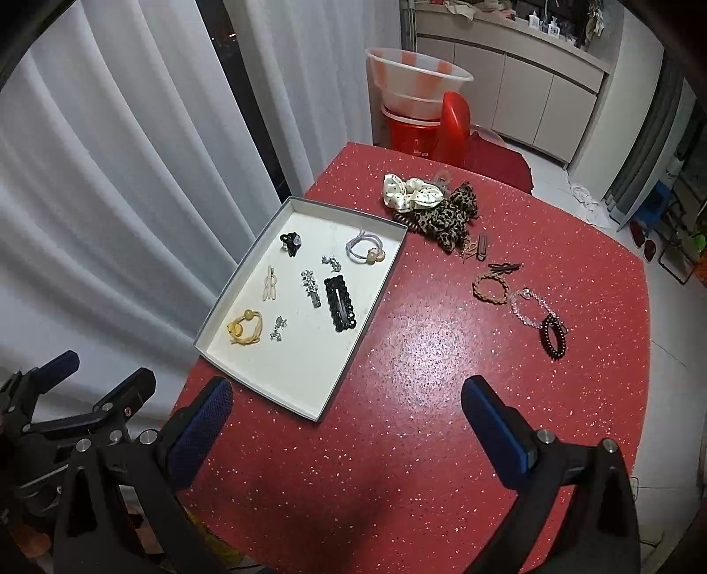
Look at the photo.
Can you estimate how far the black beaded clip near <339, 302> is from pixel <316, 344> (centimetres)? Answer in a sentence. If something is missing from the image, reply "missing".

Going straight from pixel <316, 344> to the black beaded clip near <339, 302> covers 6.5 centimetres.

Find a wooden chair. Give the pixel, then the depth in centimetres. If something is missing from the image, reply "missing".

missing

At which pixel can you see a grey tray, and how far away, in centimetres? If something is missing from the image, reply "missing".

<372, 303>, 36.9 centimetres

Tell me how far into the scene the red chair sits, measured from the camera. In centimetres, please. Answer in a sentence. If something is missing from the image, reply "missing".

The photo places the red chair at a depth of 65.1 centimetres.

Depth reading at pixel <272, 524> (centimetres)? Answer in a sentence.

From where the picture was taken, pixel <272, 524> is about 25.6 centimetres away.

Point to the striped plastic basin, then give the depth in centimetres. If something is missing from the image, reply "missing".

<415, 84>, 75.8 centimetres

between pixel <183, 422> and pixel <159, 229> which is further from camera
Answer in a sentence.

For pixel <183, 422> versus pixel <159, 229>, the deeper object is pixel <159, 229>.

